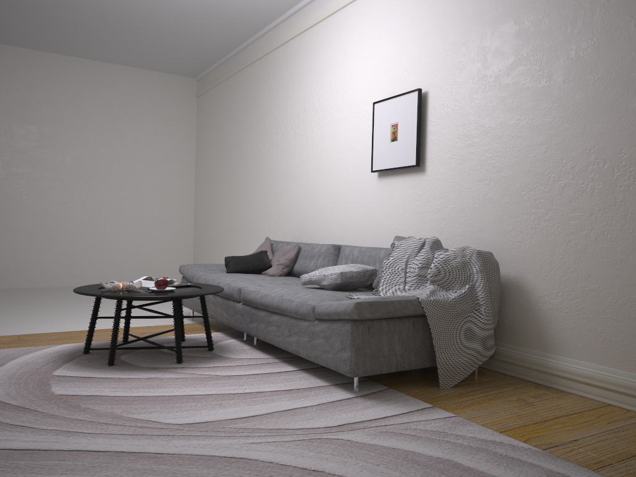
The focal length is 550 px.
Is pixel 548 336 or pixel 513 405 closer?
pixel 513 405

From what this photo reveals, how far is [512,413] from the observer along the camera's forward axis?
2.63 meters

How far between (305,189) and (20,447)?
388 cm

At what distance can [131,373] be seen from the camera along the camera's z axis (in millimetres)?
3119

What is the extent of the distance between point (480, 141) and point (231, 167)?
443 cm

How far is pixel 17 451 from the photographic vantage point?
201 cm

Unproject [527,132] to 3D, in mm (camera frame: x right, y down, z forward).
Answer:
(1122, -637, 3291)

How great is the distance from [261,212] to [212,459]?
467 cm

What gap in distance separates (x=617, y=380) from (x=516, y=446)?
91cm

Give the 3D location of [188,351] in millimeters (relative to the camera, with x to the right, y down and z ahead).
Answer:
(-1027, 761, 3732)

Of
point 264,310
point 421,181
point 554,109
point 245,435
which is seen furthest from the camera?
point 421,181

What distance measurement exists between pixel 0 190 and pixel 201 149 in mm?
2722

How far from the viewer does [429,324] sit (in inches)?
117

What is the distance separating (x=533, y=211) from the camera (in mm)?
3247

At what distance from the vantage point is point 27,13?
616 cm

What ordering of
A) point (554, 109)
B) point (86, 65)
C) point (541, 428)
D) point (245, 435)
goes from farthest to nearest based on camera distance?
1. point (86, 65)
2. point (554, 109)
3. point (541, 428)
4. point (245, 435)

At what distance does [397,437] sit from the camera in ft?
7.36

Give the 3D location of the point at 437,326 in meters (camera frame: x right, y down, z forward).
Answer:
(0.53, 0.48, 3.01)

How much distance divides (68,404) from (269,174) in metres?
4.08

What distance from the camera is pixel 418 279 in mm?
3274

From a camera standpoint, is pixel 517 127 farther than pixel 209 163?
No

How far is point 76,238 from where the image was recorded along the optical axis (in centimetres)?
775

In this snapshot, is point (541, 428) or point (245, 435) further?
point (541, 428)
